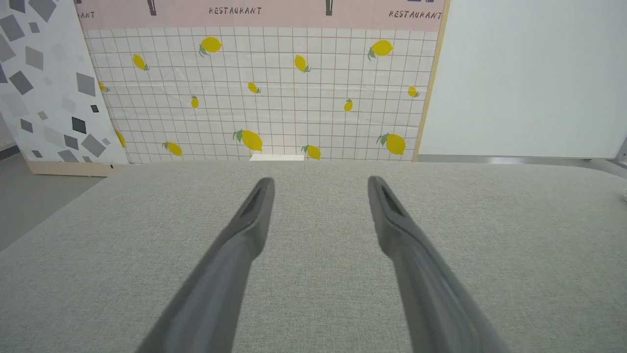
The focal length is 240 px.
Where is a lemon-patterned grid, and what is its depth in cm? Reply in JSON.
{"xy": [292, 109], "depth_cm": 94.0}
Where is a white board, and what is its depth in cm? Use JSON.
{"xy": [527, 98], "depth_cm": 105.4}
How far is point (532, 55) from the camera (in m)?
0.970
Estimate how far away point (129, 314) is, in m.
0.213
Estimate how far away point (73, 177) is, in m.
1.140
